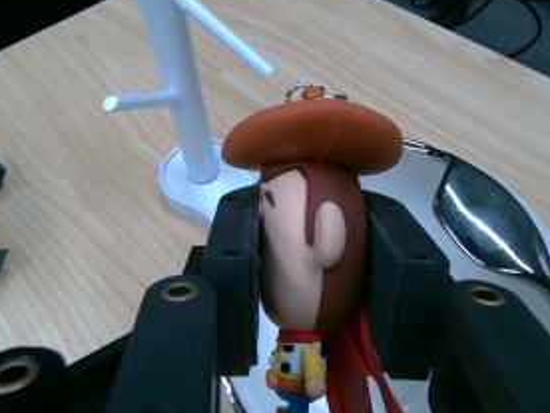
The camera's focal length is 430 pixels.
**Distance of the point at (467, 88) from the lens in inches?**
Around 13.3 inches.

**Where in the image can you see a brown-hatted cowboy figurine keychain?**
(309, 232)

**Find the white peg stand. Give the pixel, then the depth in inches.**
(180, 82), 8.6 inches

